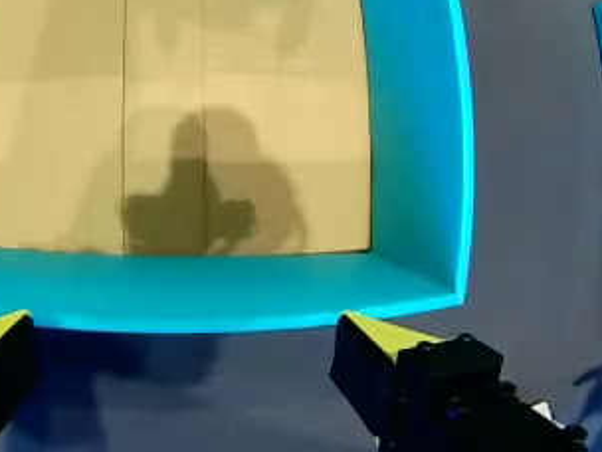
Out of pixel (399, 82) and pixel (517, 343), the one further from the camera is pixel (517, 343).
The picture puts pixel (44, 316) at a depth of 187 mm.
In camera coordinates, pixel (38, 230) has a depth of 298 mm.
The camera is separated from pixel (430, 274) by 279 mm.
